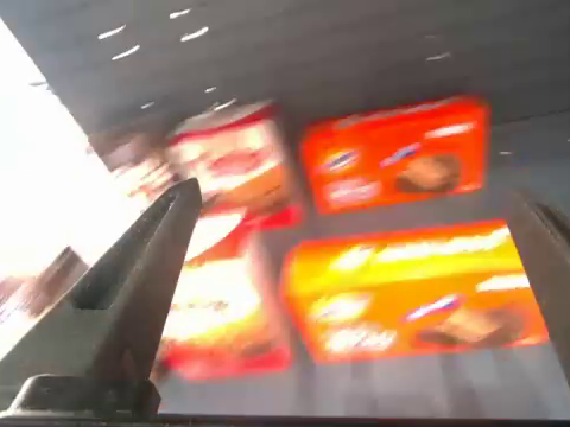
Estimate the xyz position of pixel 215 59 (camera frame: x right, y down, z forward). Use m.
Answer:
(-0.073, -0.166, 0.428)

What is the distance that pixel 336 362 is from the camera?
12.17 inches

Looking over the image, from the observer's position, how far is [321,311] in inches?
10.62

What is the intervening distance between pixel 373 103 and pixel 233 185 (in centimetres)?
18.4

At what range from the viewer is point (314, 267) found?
0.262 m

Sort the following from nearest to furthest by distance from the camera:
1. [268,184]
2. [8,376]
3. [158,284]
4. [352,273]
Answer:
[8,376], [158,284], [352,273], [268,184]

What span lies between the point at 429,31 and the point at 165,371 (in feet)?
1.350

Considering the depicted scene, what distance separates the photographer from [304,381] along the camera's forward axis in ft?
1.004

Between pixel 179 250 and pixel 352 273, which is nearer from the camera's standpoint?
pixel 179 250

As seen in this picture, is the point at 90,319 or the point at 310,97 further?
the point at 310,97

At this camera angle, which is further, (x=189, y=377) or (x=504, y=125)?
(x=504, y=125)

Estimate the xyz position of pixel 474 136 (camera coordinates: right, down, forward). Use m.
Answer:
(0.186, -0.075, 0.364)

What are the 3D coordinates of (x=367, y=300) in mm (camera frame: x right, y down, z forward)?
(56, 59, 255)

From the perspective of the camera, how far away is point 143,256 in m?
0.092

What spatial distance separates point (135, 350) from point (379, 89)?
406mm

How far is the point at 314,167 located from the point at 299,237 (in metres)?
0.079

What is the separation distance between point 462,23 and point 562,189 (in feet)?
0.649

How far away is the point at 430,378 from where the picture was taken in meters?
0.277

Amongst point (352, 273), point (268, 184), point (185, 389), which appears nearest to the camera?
point (352, 273)

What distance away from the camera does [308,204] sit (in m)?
0.458

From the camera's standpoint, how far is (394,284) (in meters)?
0.240

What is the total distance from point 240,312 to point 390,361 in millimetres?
126

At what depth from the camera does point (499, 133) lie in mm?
431
